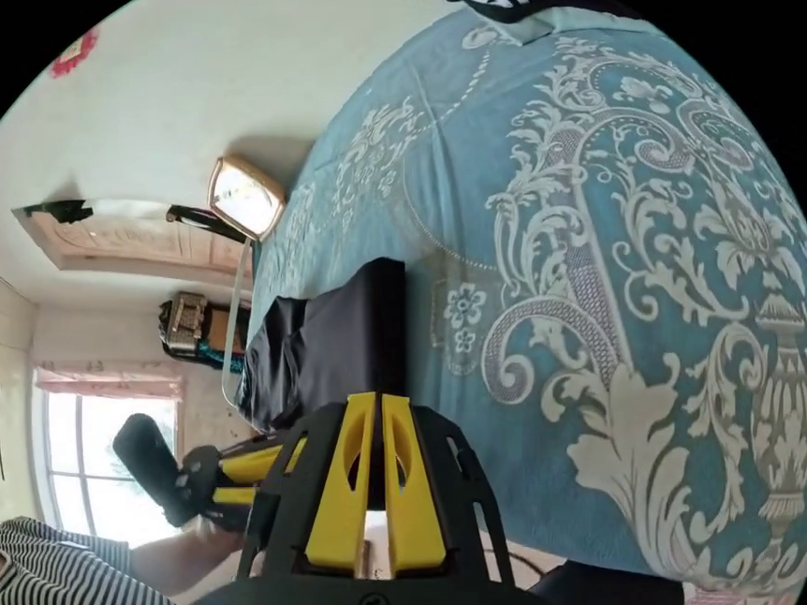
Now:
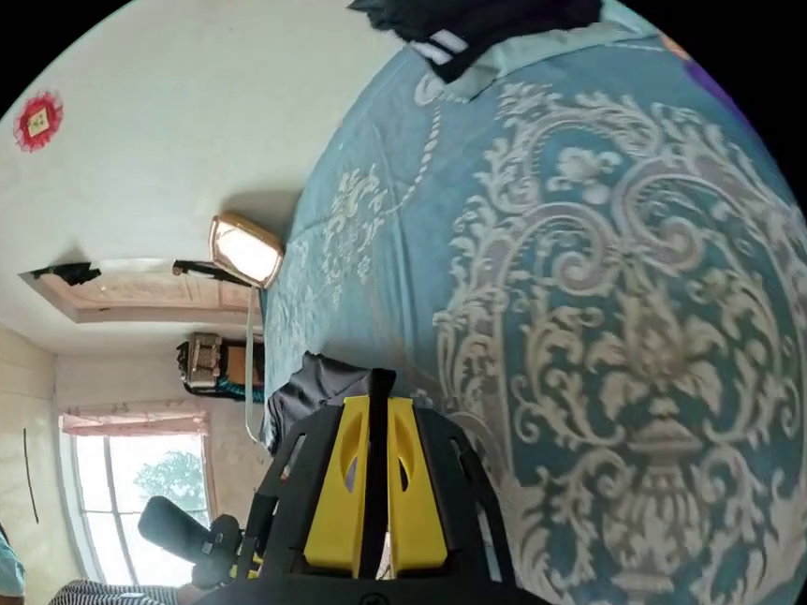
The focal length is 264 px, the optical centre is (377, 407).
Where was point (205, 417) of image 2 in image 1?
[181, 382]
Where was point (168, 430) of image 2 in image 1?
[142, 393]
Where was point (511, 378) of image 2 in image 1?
[610, 246]
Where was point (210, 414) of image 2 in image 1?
[186, 380]
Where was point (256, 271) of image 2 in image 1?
[253, 222]
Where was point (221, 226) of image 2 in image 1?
[225, 168]
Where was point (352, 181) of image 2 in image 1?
[380, 114]
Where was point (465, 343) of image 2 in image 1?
[537, 217]
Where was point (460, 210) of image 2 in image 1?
[517, 111]
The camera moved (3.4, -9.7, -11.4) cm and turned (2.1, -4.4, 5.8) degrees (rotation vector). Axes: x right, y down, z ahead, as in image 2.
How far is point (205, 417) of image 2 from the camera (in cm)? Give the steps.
In image 1: (181, 382)
Lens distortion: too large to triangulate
Depth: about 345.4 cm
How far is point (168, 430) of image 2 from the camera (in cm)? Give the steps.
In image 1: (142, 393)
Lens distortion: too large to triangulate
Depth: about 316.2 cm
